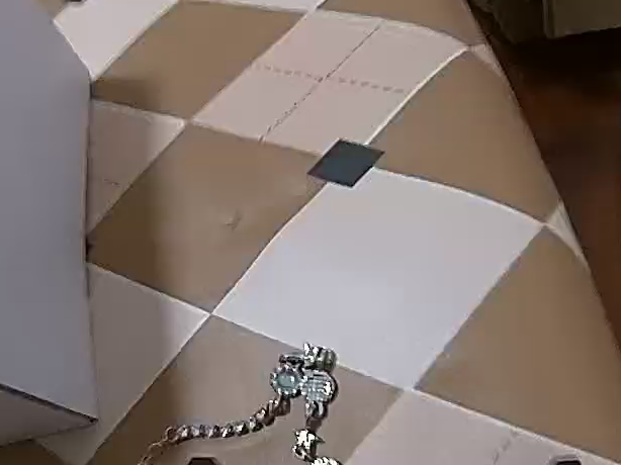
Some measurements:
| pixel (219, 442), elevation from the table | 0.0 in |
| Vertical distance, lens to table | 5.2 in |
